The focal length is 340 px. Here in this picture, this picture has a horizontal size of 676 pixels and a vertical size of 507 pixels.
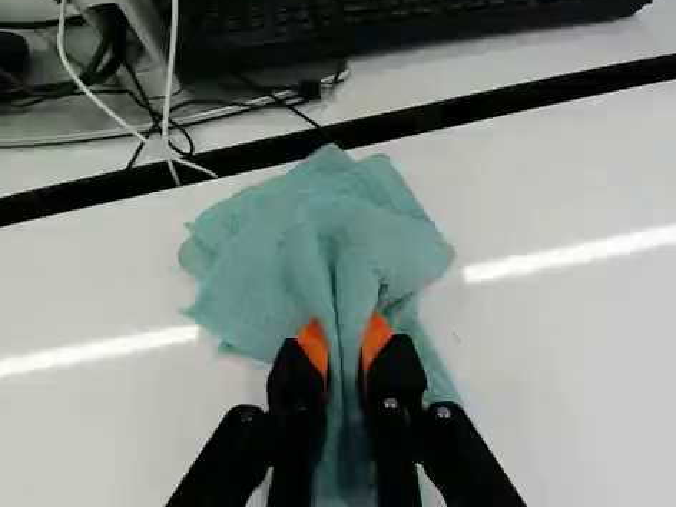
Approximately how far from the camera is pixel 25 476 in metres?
0.198

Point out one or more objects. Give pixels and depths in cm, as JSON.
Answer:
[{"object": "towel", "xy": [375, 242], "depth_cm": 19.1}, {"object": "black keyboard", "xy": [426, 0], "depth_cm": 31.8}]

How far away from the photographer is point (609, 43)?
31.8cm

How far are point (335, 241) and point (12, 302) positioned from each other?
0.255 m

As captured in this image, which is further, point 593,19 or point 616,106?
point 593,19

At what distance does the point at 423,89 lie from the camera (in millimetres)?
312

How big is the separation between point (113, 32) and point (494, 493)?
14.15 inches

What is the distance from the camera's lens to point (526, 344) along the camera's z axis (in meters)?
0.209

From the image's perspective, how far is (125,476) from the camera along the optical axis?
0.637ft

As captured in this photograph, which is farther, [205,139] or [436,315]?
[205,139]

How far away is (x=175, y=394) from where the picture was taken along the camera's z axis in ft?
0.700

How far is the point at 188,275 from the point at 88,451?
0.402 feet

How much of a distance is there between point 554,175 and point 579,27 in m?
0.185

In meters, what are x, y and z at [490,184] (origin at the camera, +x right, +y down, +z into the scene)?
(0.119, -0.054, 0.265)

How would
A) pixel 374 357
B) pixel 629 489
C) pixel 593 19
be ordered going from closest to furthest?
pixel 374 357 < pixel 629 489 < pixel 593 19

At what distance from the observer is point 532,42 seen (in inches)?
12.93

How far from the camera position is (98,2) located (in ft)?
0.791

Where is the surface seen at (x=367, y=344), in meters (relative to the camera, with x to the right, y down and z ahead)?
(0.012, 0.038, 0.142)
